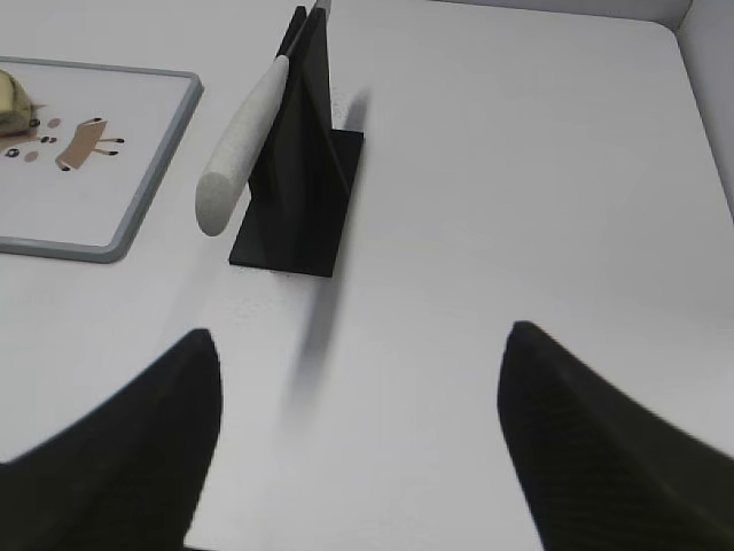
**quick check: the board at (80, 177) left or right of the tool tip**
left

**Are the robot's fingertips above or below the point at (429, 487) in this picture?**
above

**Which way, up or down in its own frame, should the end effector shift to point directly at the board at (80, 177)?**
down

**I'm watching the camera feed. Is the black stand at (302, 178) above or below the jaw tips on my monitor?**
above

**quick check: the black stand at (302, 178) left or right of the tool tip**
left

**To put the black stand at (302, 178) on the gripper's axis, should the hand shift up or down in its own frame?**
down

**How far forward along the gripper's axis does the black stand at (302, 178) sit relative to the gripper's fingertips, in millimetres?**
273 mm

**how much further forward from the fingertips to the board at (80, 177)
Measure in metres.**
0.35 m

